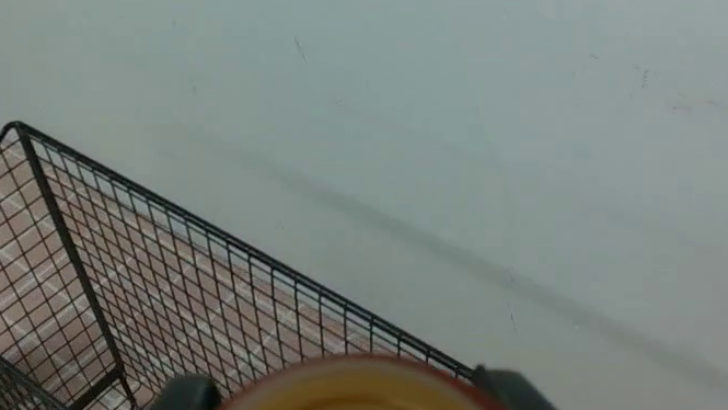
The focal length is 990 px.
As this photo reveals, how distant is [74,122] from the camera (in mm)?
793

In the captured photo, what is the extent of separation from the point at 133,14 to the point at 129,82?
71mm

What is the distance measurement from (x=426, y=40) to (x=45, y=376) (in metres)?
0.407

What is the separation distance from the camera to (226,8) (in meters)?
0.564

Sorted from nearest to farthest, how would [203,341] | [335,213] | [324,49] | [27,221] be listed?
[324,49]
[335,213]
[203,341]
[27,221]

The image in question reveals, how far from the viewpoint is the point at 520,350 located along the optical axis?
594 millimetres

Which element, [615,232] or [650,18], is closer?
[650,18]

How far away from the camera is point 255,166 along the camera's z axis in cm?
65.8

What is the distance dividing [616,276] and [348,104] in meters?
0.169

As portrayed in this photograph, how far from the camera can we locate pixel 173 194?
764 mm

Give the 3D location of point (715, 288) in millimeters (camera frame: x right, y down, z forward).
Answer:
(158, 38, 460)

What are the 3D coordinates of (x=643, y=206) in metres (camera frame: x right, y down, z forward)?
(0.126, 0.001, 0.456)

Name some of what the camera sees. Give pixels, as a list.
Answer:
- rack (64, 232)

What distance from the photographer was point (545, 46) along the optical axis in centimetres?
43.3

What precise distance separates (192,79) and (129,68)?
6.8 cm

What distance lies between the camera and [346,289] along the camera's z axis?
68.8cm

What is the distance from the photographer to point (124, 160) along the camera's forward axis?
0.782m
